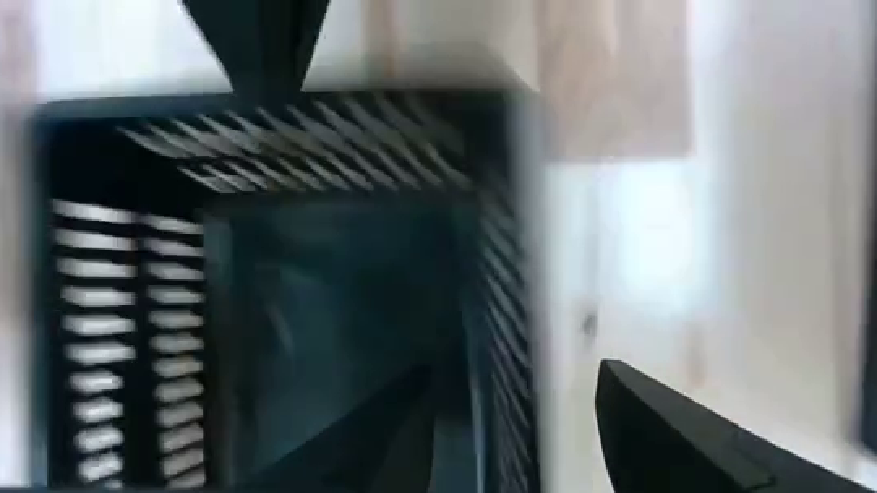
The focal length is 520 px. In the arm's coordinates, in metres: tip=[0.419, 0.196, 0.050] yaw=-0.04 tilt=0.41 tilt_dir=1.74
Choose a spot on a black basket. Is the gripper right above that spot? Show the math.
Black basket: at (167, 171)
Where the gripper would land: (513, 359)
Gap right in the picture: about -0.103 m
Gap up in the picture: about 0.058 m
Picture right, in the arm's axes = (cos(yaw), sin(yaw)) = (cos(-0.04), sin(-0.04)) = (0.999, -0.040)
Picture up, in the arm's axes = (-sin(yaw), cos(yaw)) = (0.040, 0.999)
Move = gap right * picture right + gap up * picture up = -0.103 * (0.999, -0.040) + 0.058 * (0.040, 0.999) = (-0.101, 0.062) m
New position = tip + move = (0.419, 0.196) + (-0.101, 0.062) = (0.318, 0.258) m
Length of the move = sqrt((-0.101)^2 + 0.062^2) = 0.119 m
Lined up (within 0.02 m)? 0.119 >= 0.02, so no
